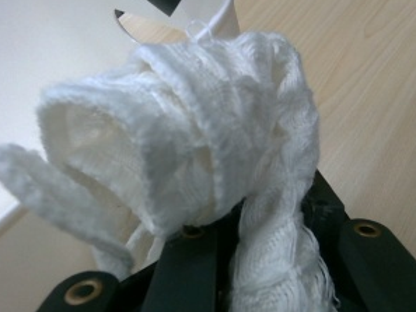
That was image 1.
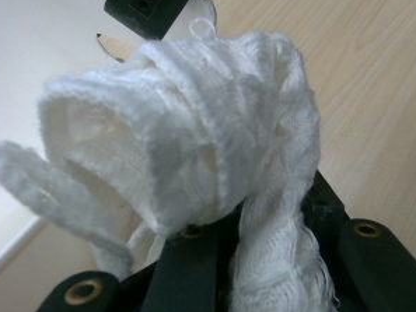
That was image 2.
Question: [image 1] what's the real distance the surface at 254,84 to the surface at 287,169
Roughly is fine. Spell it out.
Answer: two centimetres

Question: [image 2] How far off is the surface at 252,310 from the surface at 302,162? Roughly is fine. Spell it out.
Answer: four centimetres

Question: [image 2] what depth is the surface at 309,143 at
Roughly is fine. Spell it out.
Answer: eight centimetres

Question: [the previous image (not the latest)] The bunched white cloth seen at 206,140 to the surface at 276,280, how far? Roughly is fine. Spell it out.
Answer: three centimetres

